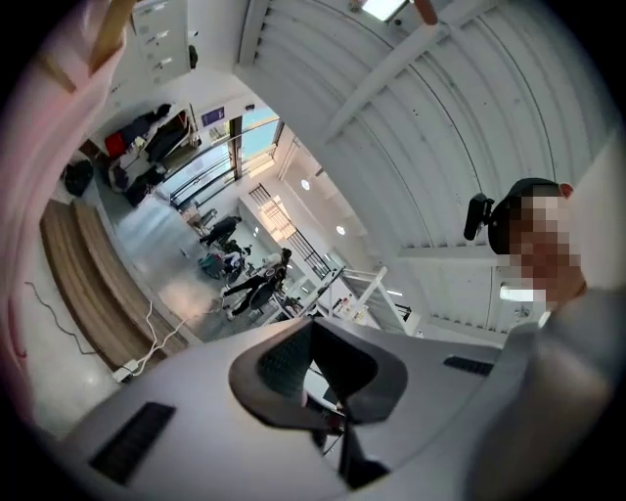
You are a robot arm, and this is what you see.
(1) is the point at (260, 191) nearer to camera compared to the point at (343, 159)
Yes or no?
Solution: No
(2) I'd like the distance from the camera to the point at (190, 321). [metres] A rough figure will do.
Solution: ~1.2 m
(3) Tell me the distance from the viewpoint to the point at (210, 303). [metres] A rough figure will do.
Solution: ~1.8 m
(4) Looking at this photo, is the point at (328, 212) farther from the camera than the point at (427, 243)? Yes or no?
Solution: Yes
(5) 0.8 m: is the point at (322, 120) farther than that from the camera? Yes or no?
Solution: Yes
(6) How far is the point at (322, 120) to the point at (343, 159)? [metres] A rough figure will do.
Solution: ~0.6 m
